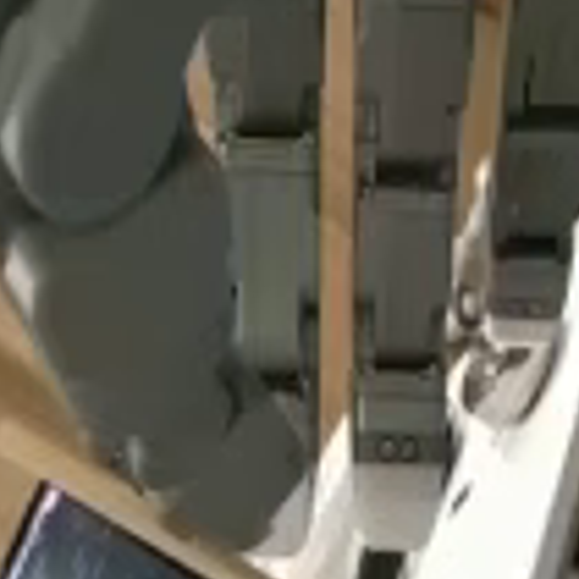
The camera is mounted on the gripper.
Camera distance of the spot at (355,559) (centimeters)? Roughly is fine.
approx. 94cm
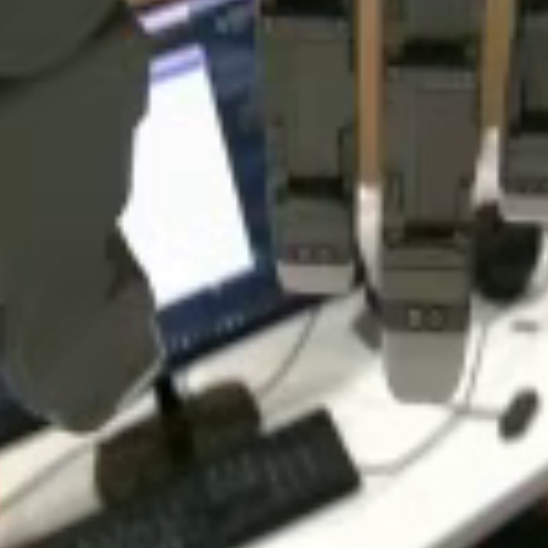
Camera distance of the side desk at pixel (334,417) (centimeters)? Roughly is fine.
approx. 90cm
